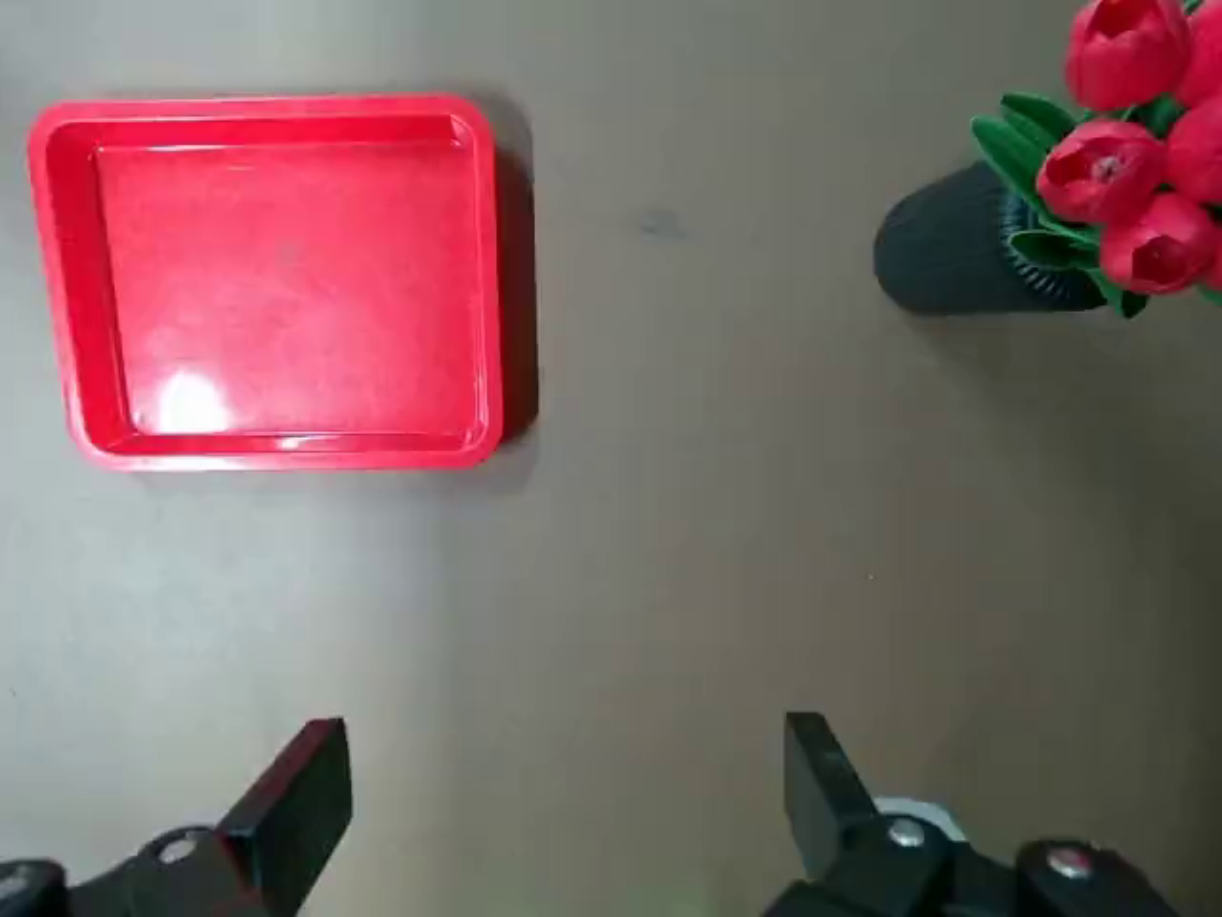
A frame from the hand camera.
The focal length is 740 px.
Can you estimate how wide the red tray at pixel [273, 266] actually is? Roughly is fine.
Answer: About 33 cm.
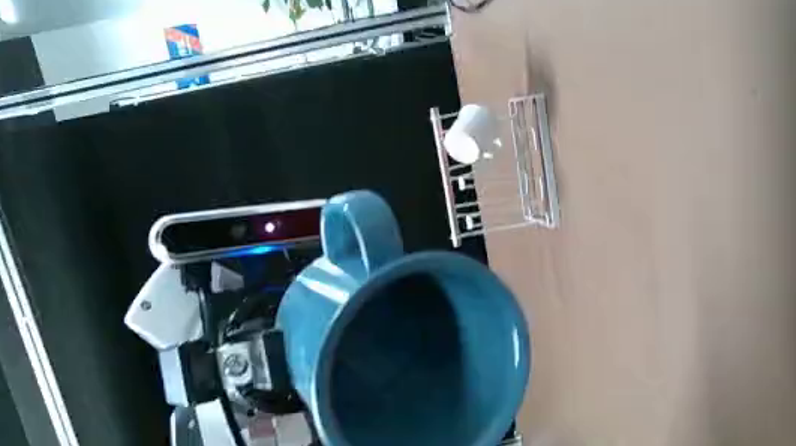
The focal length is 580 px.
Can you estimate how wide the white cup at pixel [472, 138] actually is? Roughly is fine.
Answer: About 8 cm.
